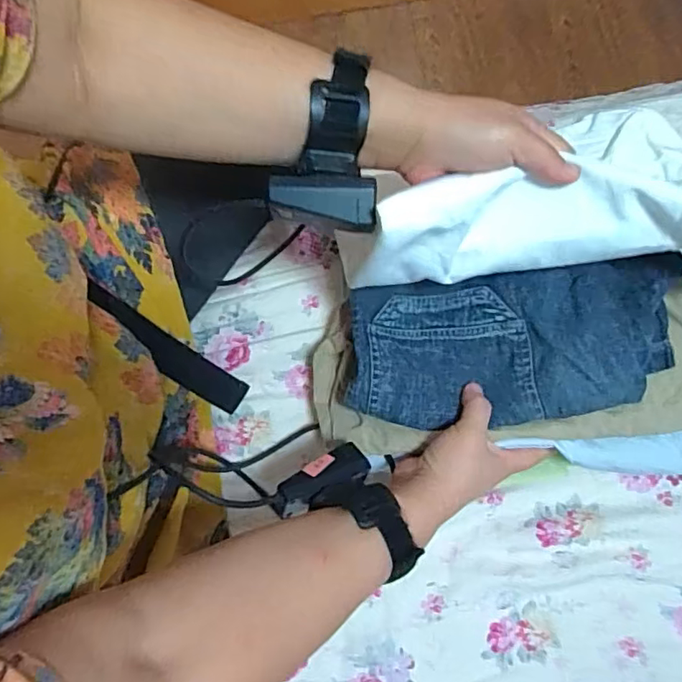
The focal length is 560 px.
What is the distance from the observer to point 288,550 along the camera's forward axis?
0.32 meters

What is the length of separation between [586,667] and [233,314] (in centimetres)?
44.7

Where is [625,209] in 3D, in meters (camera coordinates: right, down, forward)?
(0.191, -0.088, 0.363)

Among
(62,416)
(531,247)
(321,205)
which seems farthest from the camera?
(531,247)

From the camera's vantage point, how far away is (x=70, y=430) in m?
0.32

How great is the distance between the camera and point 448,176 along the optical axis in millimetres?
358

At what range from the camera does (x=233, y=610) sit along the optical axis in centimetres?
28.4

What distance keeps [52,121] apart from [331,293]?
30.0 cm

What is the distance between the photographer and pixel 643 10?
100.8cm

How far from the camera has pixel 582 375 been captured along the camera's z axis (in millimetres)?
411

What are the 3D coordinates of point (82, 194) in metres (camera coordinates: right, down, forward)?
(-0.204, -0.116, 0.457)

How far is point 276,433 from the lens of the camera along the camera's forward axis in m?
0.52

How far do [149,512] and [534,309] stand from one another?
0.35 metres

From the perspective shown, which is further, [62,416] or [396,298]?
[396,298]

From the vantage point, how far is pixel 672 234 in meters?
0.37

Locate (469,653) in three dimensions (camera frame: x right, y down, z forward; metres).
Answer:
(0.111, 0.269, 0.468)

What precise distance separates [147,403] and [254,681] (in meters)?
0.24

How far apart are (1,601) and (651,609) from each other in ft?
1.57

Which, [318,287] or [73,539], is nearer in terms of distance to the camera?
[73,539]

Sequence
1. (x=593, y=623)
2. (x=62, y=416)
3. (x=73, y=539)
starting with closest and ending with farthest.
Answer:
(x=73, y=539)
(x=62, y=416)
(x=593, y=623)

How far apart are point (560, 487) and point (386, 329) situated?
21.5cm

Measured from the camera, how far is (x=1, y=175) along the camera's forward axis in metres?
0.28

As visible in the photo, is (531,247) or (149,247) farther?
(149,247)
